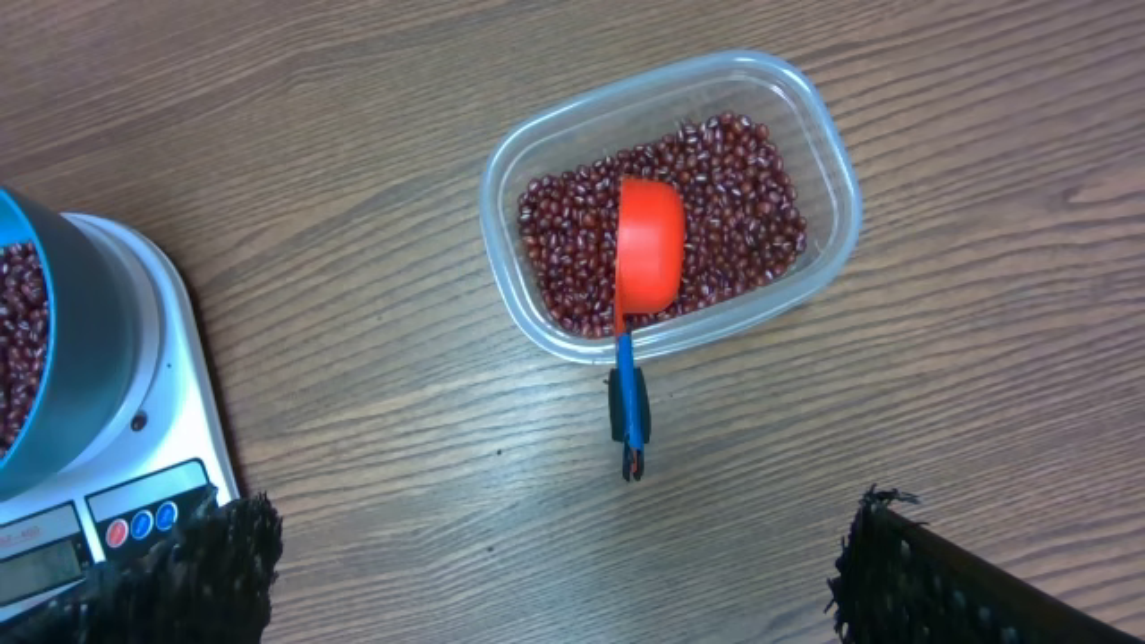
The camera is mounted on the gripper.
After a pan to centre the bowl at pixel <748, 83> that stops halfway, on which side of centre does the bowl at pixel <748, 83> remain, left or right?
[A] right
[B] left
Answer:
A
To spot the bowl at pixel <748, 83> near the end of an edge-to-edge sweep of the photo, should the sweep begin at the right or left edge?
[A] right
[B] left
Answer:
B
